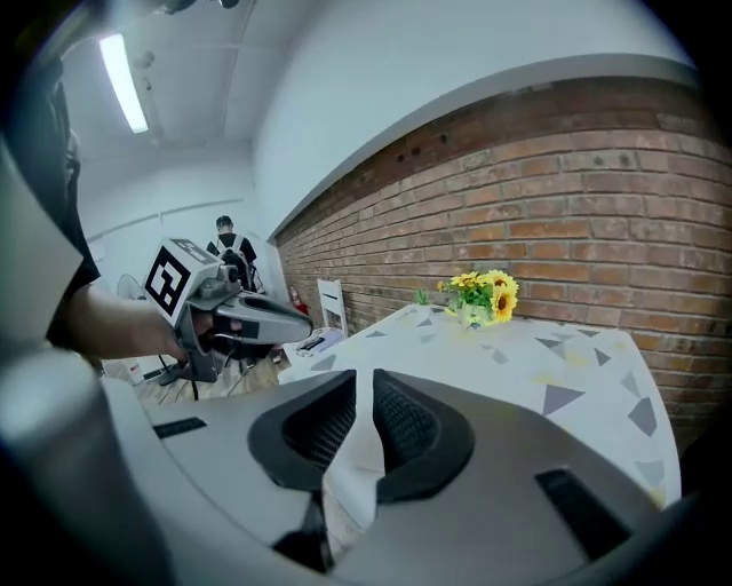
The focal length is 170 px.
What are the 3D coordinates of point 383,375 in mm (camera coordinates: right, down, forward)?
(9, 52, 97)

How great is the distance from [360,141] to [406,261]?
52.5 cm

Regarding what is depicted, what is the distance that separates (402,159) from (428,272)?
47.7 cm

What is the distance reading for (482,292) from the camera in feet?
1.368

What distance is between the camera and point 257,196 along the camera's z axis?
2093 mm

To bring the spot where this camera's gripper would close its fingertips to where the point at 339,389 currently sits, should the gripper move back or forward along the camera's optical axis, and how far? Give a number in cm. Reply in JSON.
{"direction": "back", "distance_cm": 2.0}

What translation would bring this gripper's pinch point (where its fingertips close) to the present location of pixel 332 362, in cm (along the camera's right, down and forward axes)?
(-9.0, 14.2, 33.1)

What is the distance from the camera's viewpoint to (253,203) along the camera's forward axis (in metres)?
2.191

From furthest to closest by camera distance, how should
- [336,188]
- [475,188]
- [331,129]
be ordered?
[336,188] → [331,129] → [475,188]

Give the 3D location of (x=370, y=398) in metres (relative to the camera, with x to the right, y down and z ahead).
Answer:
(0.003, 0.209, 0.298)

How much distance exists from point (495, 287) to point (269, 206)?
7.139 ft

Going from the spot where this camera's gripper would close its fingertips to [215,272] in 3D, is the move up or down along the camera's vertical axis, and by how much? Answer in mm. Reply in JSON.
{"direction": "up", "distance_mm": 72}

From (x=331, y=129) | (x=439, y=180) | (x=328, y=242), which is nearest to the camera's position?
(x=439, y=180)

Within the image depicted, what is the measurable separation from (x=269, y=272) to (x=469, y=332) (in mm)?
2726

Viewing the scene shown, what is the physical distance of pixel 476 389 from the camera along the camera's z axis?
26.5 centimetres

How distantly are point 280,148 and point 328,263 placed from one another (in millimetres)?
1090

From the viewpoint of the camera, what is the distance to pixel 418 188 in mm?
598

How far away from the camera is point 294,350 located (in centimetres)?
111.1

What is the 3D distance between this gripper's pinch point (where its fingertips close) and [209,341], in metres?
0.175

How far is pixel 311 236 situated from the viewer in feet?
4.553

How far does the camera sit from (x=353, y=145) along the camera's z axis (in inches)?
22.76

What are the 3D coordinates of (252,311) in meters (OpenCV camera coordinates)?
(-0.120, 0.024, 0.159)

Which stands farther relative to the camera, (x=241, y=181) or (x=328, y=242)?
(x=241, y=181)

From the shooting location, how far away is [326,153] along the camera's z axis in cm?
71.4

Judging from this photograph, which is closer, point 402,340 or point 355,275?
point 402,340

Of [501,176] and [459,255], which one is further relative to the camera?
[459,255]

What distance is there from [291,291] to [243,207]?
149.7 cm
